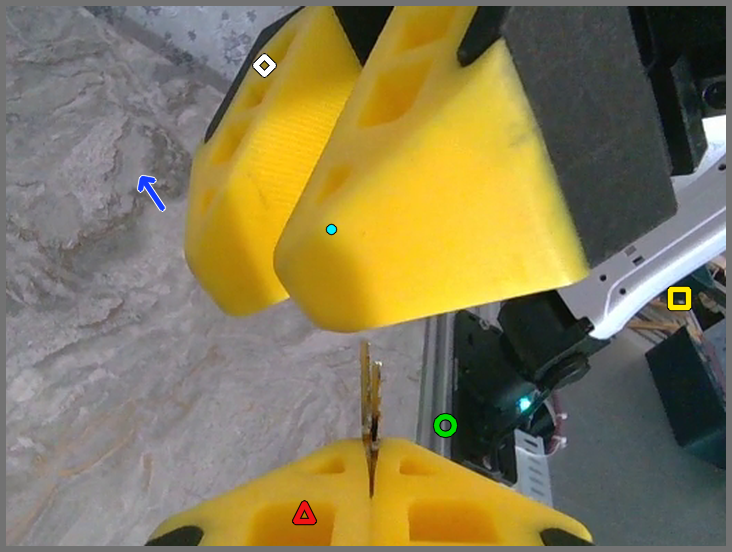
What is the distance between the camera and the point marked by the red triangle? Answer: 7.2 cm
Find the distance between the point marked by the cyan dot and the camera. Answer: 6.3 cm
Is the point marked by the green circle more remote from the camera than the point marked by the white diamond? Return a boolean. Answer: True
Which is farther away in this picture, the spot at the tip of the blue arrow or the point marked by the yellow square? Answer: The point marked by the yellow square
